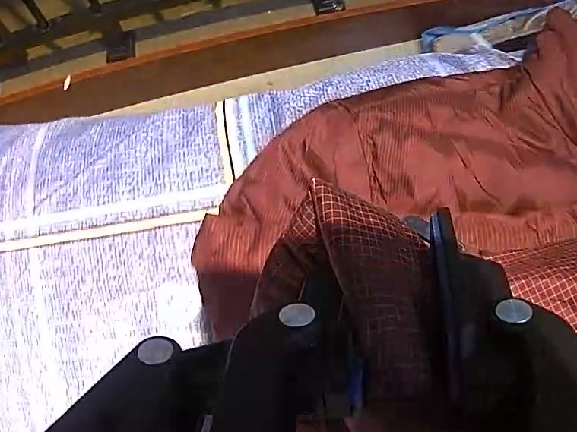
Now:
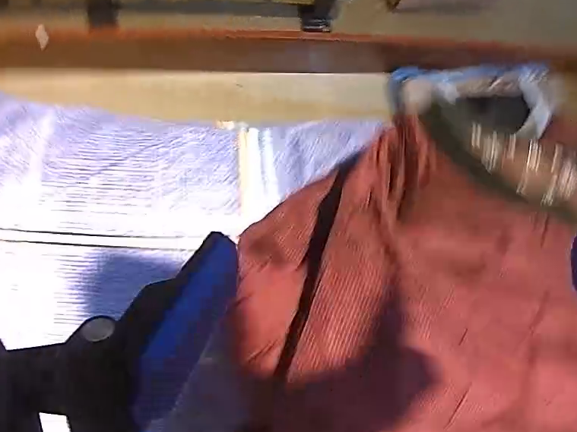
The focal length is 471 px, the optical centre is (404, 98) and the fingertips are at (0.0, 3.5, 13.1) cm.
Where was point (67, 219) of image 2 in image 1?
[60, 218]
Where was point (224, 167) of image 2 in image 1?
[201, 137]
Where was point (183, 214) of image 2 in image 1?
[165, 190]
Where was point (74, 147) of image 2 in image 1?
[63, 152]
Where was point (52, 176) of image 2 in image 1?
[45, 182]
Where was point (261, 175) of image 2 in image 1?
[239, 137]
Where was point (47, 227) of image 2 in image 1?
[44, 230]
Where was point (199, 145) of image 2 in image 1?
[177, 123]
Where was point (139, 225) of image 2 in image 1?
[124, 209]
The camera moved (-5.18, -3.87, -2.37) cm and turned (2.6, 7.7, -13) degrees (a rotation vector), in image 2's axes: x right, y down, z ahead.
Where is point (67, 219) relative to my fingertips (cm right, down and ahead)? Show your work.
Same point in image 1: (60, 218)
Lens distortion: too large to triangulate
Depth by eye ≈ 21.6 cm
Right of the camera ≈ -19.7 cm
Down from the camera ≈ 7.1 cm
Offset = (right, down, depth) - fingertips = (-19.7, 7.1, 21.6) - (0.0, 3.5, 13.1) = (-19.7, 3.6, 8.5) cm
Would closing now pinch that exact spot? no
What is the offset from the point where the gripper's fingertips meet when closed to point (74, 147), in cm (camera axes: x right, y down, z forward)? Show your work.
Same point in image 1: (63, 152)
Lens distortion: too large to triangulate
Depth by eye ≈ 23.5 cm
Right of the camera ≈ -20.2 cm
Down from the camera ≈ 3.0 cm
Offset = (right, down, depth) - fingertips = (-20.2, 3.0, 23.5) - (0.0, 3.5, 13.1) = (-20.2, -0.5, 10.4) cm
Would closing now pinch that exact spot? no
